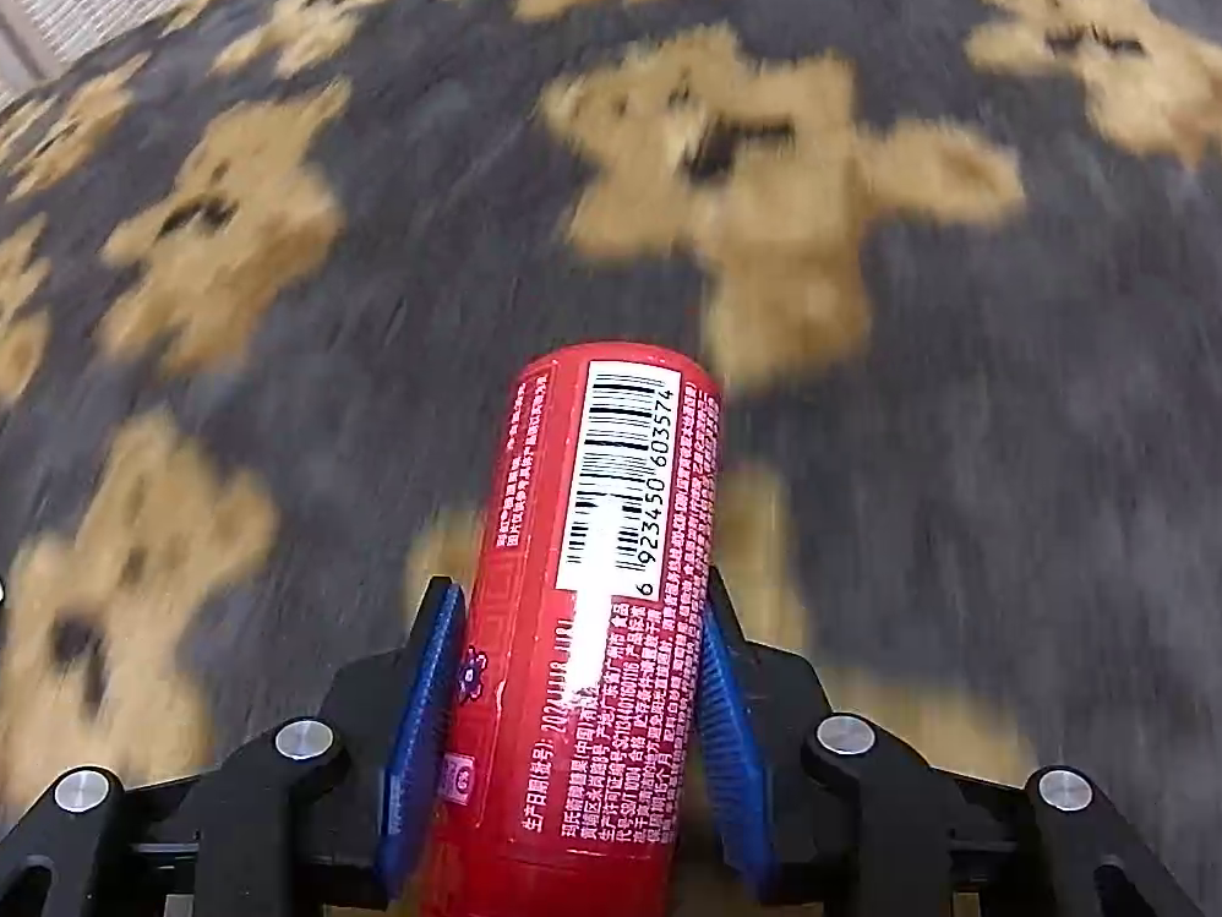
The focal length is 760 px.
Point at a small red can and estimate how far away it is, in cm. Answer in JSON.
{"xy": [583, 623], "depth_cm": 9.3}
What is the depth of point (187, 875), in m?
0.062
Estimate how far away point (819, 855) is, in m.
0.062
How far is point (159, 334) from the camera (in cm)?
20.2
